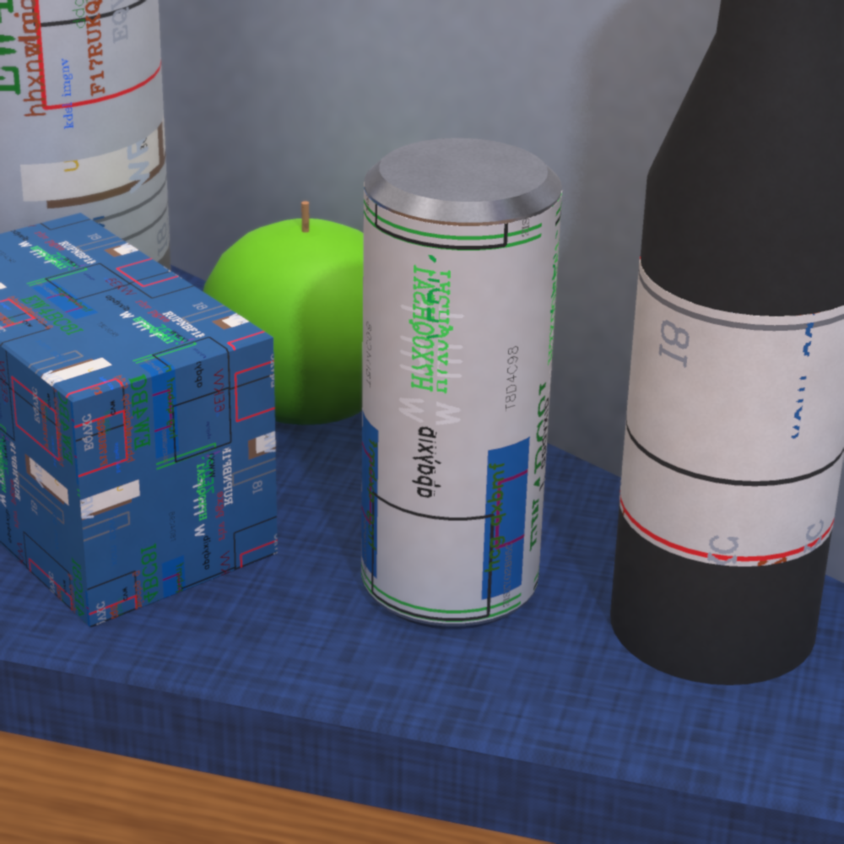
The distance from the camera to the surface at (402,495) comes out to 535mm.
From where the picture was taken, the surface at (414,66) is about 634mm away.
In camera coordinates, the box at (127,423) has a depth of 531mm.
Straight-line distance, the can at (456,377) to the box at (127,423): 93mm.
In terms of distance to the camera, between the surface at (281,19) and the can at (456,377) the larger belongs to the surface at (281,19).
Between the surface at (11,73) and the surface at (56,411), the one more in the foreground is the surface at (56,411).
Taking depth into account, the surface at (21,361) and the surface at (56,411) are 21mm apart.
